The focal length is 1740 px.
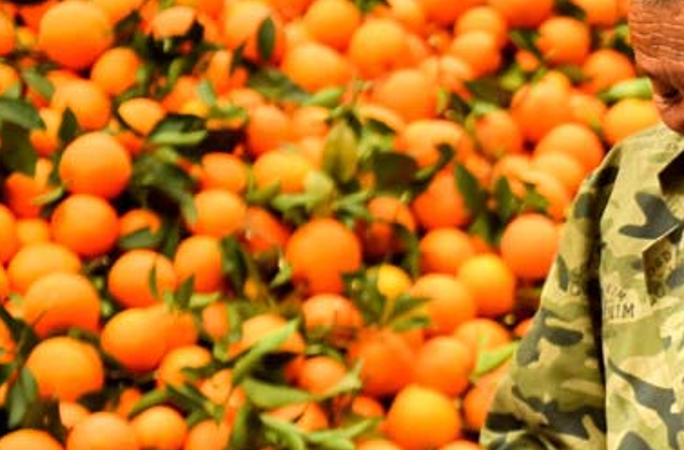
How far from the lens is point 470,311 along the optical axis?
294 cm

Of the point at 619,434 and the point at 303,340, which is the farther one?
the point at 303,340

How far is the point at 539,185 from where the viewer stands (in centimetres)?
304

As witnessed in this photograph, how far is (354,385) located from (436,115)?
0.70 m

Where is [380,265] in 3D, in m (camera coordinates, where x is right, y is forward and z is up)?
(0.07, 3.00, -0.07)

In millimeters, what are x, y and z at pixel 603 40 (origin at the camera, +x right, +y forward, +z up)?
(514, 3411, 363)

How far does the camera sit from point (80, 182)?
9.72 ft

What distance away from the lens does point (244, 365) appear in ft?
8.93

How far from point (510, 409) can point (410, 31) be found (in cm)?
143

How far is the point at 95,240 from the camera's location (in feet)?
9.61

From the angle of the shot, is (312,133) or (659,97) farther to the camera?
(312,133)

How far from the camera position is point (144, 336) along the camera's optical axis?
2.79 m

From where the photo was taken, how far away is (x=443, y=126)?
3134 millimetres

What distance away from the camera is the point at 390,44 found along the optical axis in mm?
3271

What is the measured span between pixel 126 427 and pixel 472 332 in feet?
1.96

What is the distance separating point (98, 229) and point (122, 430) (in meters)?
0.41

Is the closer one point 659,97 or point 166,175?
point 659,97

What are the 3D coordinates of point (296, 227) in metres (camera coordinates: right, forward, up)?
(-0.08, 3.01, -0.01)

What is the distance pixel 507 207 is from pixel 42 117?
0.82m

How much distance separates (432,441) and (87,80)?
0.96 metres

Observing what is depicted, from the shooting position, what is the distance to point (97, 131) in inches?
121
